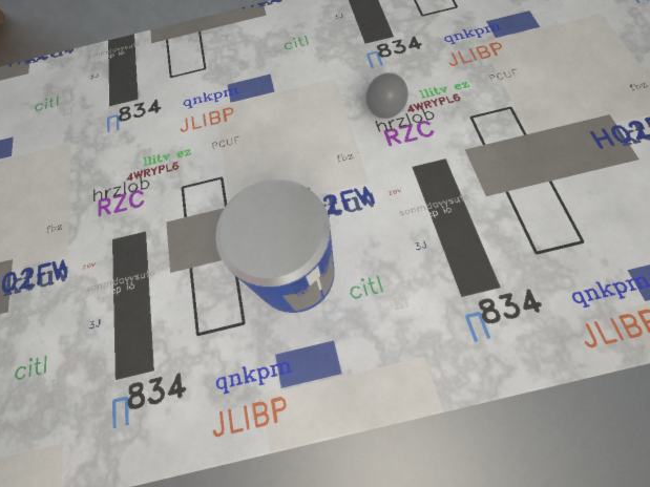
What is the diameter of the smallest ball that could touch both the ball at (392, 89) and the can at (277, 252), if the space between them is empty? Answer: 14.5 cm
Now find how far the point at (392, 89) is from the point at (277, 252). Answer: 22.0 cm
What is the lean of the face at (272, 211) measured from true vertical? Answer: 90°
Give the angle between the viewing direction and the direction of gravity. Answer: 21°
